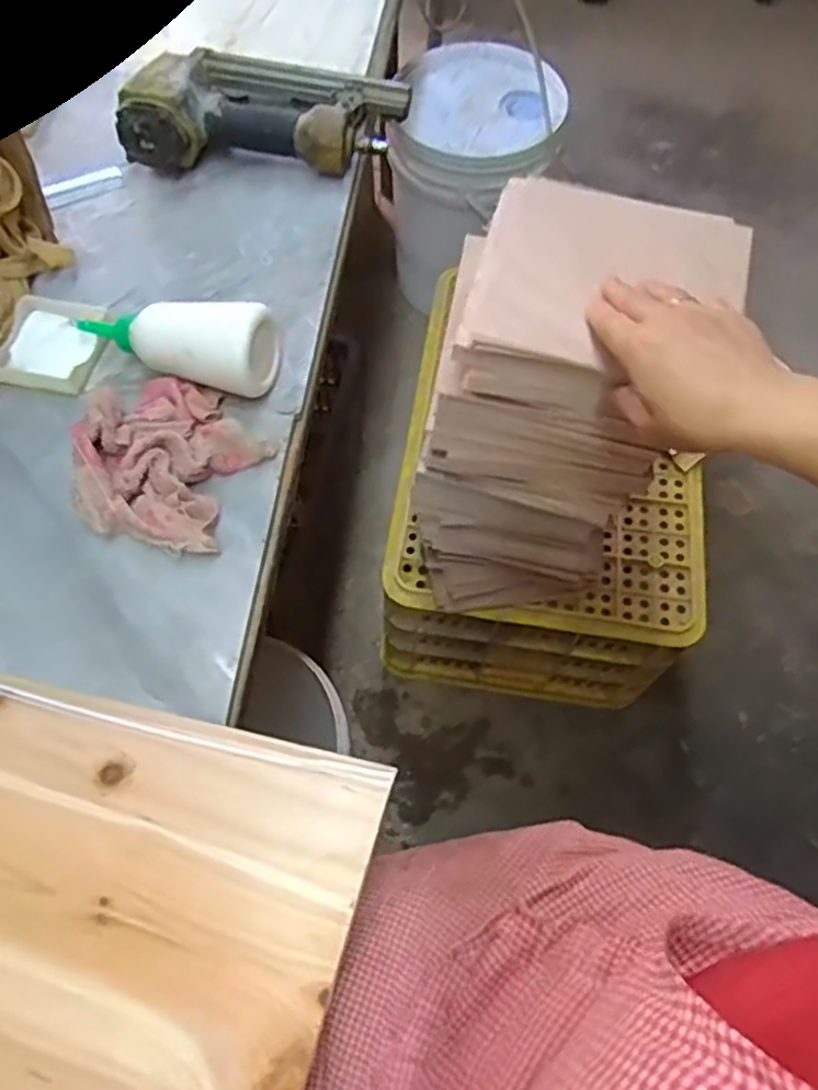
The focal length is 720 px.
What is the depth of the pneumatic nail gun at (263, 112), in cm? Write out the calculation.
Opposite edges: (115, 110), (406, 115)
Real size ≈ 26.5 cm
Apparent size = √((406 - 115)² + (115 - 110)²) = 291 px
Distance = focal length × real size / apparent size = 720 × 26.5 / 291 = 65.6 cm
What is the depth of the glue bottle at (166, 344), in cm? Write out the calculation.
Opposite edges: (77, 327), (277, 327)
Real size ≈ 14.8 cm
Apparent size = 277 - 77 = 200 px
Distance = focal length × real size / apparent size = 720 × 14.8 / 200 = 53.3 cm
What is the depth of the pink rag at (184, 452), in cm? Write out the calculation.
Opposite edges: (72, 453), (276, 453)
Real size ≈ 14.2 cm
Apparent size = 276 - 72 = 204 px
Distance = focal length × real size / apparent size = 720 × 14.2 / 204 = 50.1 cm
